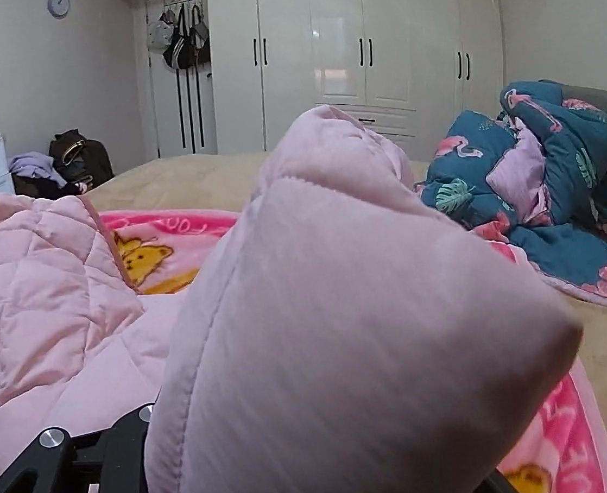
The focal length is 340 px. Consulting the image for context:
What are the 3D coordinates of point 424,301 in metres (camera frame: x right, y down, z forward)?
(0.017, 0.007, 0.044)

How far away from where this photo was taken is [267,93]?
2.394 metres

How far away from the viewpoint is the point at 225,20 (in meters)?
2.129

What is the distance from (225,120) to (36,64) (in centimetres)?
157.1

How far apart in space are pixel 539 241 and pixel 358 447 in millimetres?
842

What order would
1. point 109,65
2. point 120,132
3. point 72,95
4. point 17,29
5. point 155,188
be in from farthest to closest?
point 120,132 > point 109,65 > point 72,95 > point 17,29 > point 155,188

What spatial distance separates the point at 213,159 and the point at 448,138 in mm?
1094

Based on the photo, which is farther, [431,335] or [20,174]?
[20,174]

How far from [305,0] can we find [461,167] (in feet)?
6.843

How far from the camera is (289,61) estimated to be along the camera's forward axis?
2.270 m

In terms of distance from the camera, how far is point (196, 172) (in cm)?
131.0

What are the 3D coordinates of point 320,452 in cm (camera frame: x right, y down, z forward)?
(0.3, 3.0, 4.2)

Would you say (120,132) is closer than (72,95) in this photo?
No

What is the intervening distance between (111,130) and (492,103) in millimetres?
3342

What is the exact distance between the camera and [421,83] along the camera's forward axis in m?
2.276

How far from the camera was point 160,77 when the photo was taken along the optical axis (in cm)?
288.0

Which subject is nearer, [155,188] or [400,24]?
[155,188]

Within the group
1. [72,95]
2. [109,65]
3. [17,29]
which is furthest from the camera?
[109,65]

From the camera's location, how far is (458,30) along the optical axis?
6.673ft

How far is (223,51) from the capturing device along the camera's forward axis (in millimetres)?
2246

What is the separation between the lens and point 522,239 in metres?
0.680

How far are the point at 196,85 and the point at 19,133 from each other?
183.3cm

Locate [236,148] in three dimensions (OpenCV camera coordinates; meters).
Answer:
(-0.523, -0.804, 2.599)
